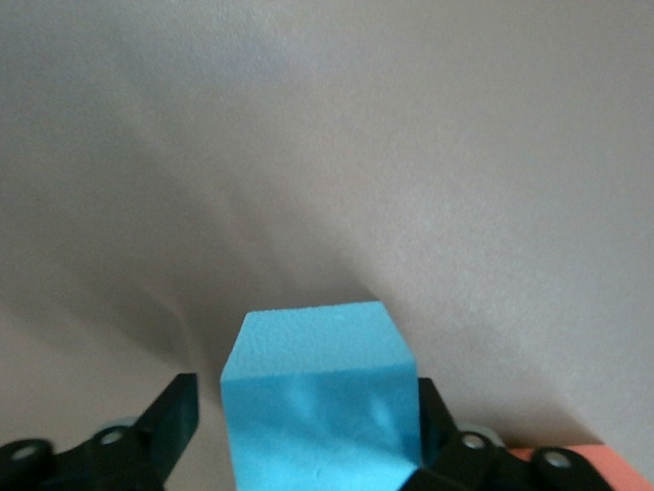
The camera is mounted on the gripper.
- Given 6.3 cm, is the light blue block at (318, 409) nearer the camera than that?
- No
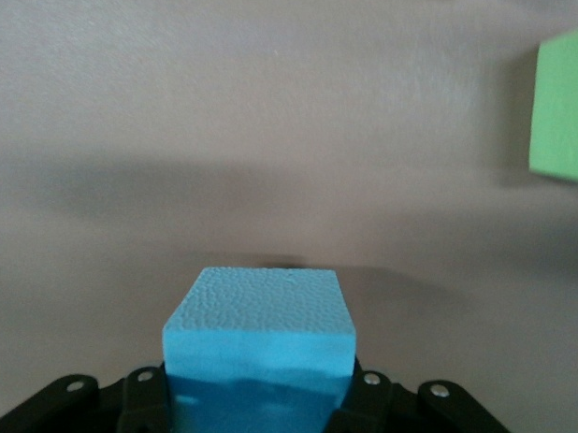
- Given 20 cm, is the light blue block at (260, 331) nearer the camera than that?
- Yes
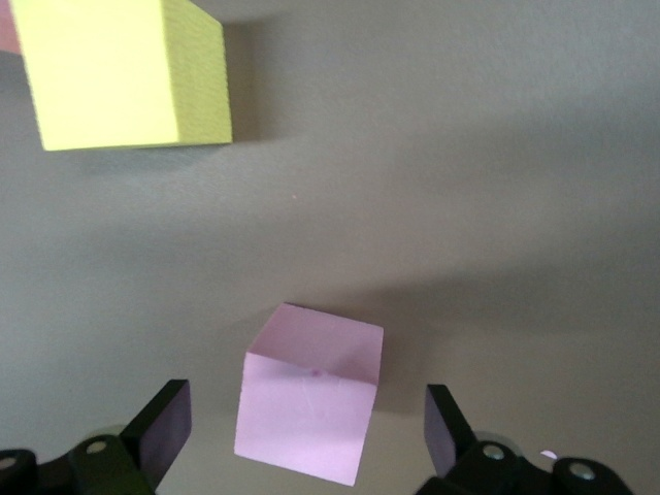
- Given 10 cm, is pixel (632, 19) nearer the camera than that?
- No
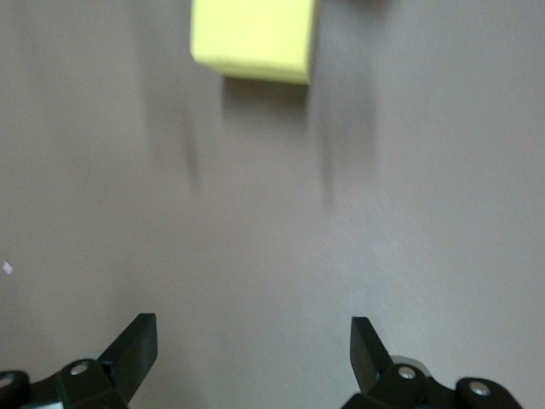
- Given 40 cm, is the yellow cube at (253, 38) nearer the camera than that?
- Yes
